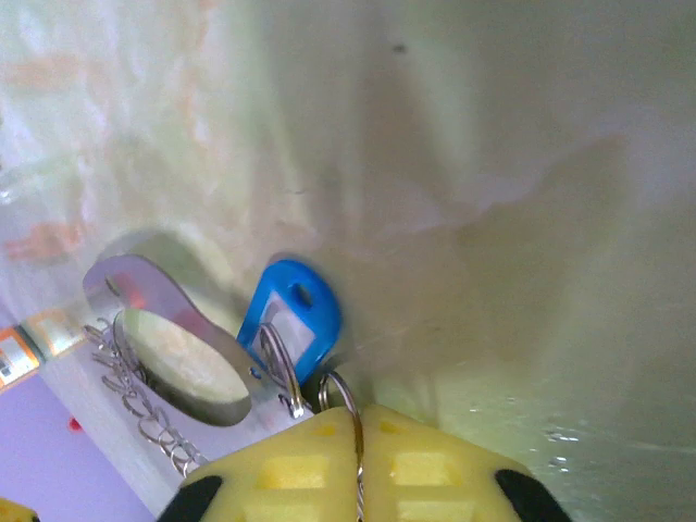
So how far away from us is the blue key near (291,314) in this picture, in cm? 9.5 cm
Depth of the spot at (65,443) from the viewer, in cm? 60.8 cm
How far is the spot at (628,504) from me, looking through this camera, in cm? 6.6 cm
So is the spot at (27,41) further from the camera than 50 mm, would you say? Yes
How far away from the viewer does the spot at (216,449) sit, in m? 0.184 m
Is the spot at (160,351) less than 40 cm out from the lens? Yes
